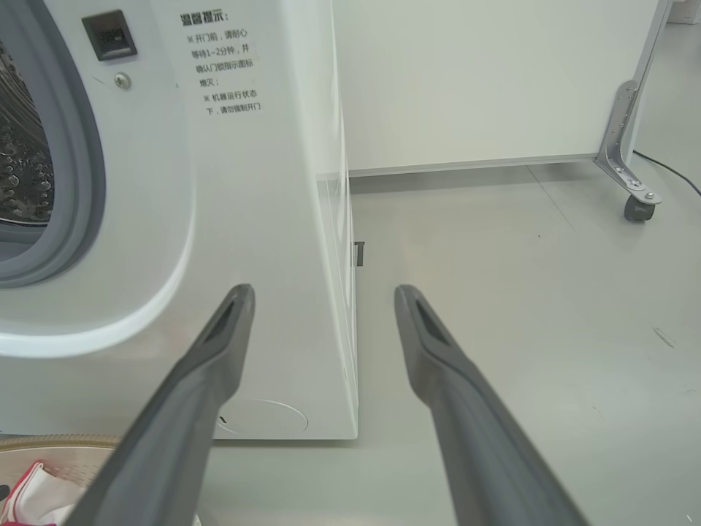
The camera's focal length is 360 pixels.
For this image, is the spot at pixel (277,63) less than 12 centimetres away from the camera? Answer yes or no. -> no
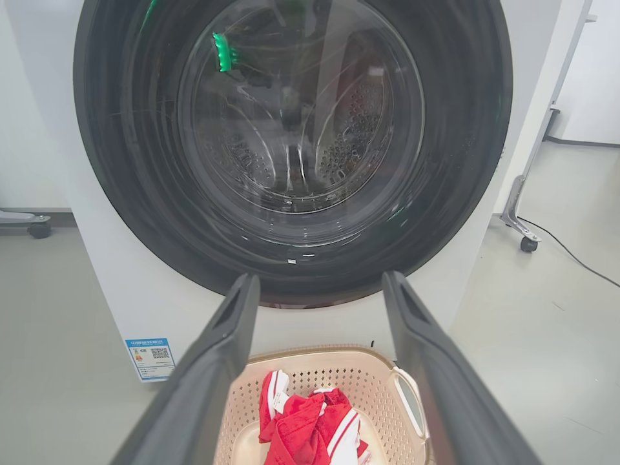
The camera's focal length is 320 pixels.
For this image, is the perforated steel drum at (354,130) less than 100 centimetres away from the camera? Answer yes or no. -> yes
